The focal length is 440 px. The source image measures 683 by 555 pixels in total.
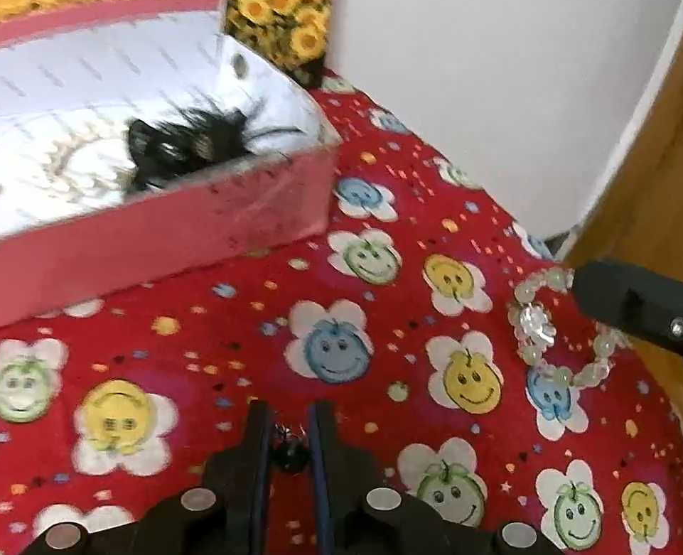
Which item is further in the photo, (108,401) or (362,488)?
(108,401)

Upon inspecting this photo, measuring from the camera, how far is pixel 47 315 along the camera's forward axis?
0.152 m

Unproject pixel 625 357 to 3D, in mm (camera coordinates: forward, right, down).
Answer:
(207, 162, 41)

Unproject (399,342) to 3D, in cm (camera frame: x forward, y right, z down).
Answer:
(18.5, 2.5, 2.7)

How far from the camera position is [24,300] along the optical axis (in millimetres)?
140

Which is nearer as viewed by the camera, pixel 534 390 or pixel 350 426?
pixel 350 426

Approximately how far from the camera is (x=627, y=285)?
113 millimetres

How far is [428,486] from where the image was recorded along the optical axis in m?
0.142

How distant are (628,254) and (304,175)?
108.6 cm

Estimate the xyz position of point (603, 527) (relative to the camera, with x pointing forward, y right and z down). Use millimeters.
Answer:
(136, 113, 100)

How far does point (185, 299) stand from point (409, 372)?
9.7cm

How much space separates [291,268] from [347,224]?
0.154 ft

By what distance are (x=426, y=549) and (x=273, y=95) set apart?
0.250m

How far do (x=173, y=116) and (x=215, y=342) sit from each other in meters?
0.194

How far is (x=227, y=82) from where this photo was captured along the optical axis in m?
0.284

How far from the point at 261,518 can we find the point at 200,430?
0.235ft

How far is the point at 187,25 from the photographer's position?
0.797ft

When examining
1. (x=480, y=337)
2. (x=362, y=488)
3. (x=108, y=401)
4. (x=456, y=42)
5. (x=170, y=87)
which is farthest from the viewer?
(x=456, y=42)

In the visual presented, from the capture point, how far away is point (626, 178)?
0.954m

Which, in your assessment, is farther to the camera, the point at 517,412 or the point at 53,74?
the point at 53,74

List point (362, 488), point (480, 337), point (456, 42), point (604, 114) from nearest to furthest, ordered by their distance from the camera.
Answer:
point (362, 488)
point (480, 337)
point (456, 42)
point (604, 114)

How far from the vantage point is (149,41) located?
0.240 metres

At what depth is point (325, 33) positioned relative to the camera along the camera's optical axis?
329 millimetres
